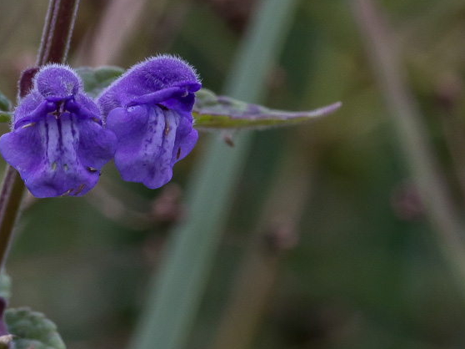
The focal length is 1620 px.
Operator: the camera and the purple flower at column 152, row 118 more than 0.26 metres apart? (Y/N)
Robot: N
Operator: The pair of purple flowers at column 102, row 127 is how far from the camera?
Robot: 0.111 metres
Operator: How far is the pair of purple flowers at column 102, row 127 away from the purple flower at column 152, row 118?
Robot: 0.004 metres
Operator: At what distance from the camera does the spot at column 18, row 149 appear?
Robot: 0.107 metres
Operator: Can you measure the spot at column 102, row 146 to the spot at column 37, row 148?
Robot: 0.005 metres
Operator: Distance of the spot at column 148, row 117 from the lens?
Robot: 0.112 metres
